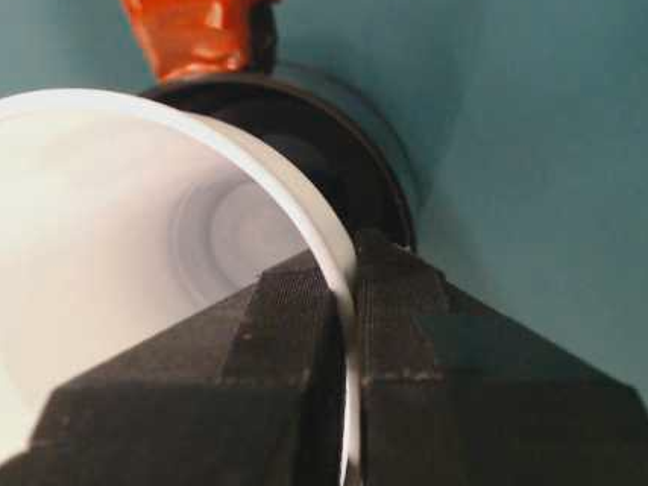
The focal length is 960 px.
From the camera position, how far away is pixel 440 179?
0.245 meters

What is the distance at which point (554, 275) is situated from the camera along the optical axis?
24.7 cm

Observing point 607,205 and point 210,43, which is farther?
point 607,205

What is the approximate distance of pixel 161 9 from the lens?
0.178m

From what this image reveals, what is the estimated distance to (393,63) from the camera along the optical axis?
9.44 inches

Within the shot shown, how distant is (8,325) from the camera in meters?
0.151

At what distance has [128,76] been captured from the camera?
24.9cm

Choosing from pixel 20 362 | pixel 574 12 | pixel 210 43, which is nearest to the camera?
pixel 20 362

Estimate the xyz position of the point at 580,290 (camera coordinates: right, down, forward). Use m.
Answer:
(0.068, 0.013, 0.247)

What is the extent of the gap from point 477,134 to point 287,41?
0.175ft

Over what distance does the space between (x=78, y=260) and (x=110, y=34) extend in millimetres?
103

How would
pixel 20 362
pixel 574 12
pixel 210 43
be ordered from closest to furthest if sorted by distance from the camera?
pixel 20 362
pixel 210 43
pixel 574 12

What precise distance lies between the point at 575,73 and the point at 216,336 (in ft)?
0.572

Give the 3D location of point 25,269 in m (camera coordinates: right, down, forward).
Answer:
(-0.047, 0.004, 0.153)

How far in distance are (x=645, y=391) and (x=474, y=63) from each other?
100 millimetres

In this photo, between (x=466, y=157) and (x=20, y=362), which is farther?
(x=466, y=157)

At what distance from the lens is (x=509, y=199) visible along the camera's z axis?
244 mm

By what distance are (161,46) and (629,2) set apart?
119 mm

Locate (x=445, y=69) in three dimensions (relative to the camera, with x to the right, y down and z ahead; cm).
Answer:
(3.0, -4.4, 23.8)

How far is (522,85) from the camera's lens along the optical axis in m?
0.237

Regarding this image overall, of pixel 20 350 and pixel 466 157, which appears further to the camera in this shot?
pixel 466 157

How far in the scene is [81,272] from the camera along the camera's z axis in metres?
0.162

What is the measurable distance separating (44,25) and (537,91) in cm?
12.6
